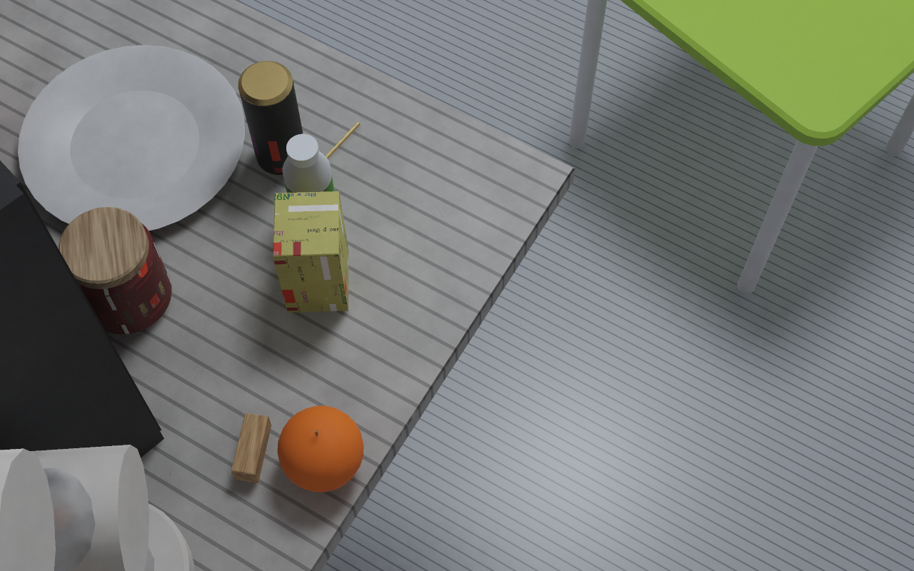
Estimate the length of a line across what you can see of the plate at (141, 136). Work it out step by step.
Actual span ~ 23.5 cm
Edges: (22, 127), (242, 145)
Span in the image = sqrt((242 - 22)**2 + (145 - 127)**2) = 221 px
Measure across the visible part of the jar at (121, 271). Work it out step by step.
Actual span ~ 12.8 cm
Edges: (87, 211), (151, 324)
Span in the image = sqrt((151 - 87)**2 + (324 - 211)**2) = 130 px
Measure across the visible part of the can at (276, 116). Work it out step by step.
Actual span ~ 5.1 cm
Edges: (248, 124), (298, 111)
Span in the image = sqrt((298 - 248)**2 + (124 - 111)**2) = 52 px
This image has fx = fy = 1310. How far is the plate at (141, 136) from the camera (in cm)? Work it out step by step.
Distance from the camera = focal length * actual span / span in the image = 1310 * 23.5 / 221 = 139.3 cm
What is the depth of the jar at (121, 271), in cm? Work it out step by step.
Distance from the camera = focal length * actual span / span in the image = 1310 * 12.8 / 130 = 129.0 cm
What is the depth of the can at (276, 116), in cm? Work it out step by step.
Distance from the camera = focal length * actual span / span in the image = 1310 * 5.1 / 52 = 128.5 cm
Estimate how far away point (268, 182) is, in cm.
136.5
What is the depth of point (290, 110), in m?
1.279
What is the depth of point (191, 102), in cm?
140.3
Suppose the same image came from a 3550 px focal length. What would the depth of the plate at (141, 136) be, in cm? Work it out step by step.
Distance from the camera = focal length * actual span / span in the image = 3550 * 23.5 / 221 = 377.5 cm
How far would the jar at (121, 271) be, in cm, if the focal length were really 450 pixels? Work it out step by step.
Distance from the camera = focal length * actual span / span in the image = 450 * 12.8 / 130 = 44.3 cm
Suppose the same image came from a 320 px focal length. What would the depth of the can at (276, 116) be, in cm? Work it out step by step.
Distance from the camera = focal length * actual span / span in the image = 320 * 5.1 / 52 = 31.4 cm
